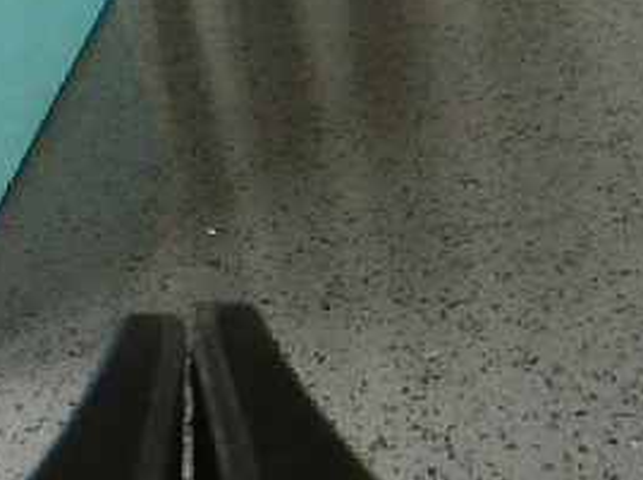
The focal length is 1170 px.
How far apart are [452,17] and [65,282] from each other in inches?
7.81

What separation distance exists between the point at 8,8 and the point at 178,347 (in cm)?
31.6

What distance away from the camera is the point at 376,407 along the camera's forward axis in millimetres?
281

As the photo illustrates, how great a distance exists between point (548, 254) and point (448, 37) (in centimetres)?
14.7

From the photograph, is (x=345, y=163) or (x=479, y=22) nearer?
(x=345, y=163)

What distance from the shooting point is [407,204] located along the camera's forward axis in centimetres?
35.0

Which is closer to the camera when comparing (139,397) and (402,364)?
(139,397)

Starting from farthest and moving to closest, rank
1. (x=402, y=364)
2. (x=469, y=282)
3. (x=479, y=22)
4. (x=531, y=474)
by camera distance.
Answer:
(x=479, y=22), (x=469, y=282), (x=402, y=364), (x=531, y=474)

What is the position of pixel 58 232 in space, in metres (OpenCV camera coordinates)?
(-0.082, -0.002, 0.365)

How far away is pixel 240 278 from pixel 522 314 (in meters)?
0.078

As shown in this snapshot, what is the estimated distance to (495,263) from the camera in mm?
320

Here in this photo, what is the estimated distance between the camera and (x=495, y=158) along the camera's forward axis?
364 millimetres

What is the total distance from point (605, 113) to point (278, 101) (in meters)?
0.114

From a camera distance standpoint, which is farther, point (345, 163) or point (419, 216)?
point (345, 163)

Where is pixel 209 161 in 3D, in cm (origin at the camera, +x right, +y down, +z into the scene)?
(-3.7, -2.6, 39.1)

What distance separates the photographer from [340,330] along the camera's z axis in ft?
1.003

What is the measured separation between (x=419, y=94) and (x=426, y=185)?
2.36 inches

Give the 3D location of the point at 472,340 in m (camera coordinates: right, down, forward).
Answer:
(0.036, 0.024, 0.296)

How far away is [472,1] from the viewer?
0.468 metres

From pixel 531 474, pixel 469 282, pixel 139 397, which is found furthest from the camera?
pixel 469 282

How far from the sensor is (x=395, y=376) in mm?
289

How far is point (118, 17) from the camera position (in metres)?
0.515

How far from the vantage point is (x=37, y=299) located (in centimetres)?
33.7
